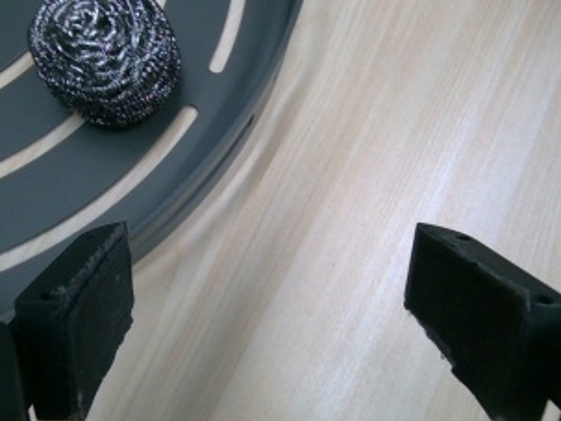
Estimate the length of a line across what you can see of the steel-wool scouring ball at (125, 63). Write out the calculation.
Real size ≈ 5.7 cm
Edge pixels: (36, 63), (178, 63)
Apparent size = 178 - 36 = 142 px
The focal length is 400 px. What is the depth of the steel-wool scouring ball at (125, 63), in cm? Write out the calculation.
Distance from the camera = focal length × real size / apparent size = 400 × 5.7 / 142 = 16.1 cm
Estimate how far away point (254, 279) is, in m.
0.181
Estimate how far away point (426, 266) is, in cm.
9.2
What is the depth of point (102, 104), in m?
0.164
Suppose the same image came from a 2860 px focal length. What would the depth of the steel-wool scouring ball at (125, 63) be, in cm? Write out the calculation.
Distance from the camera = focal length × real size / apparent size = 2860 × 5.7 / 142 = 114.8 cm
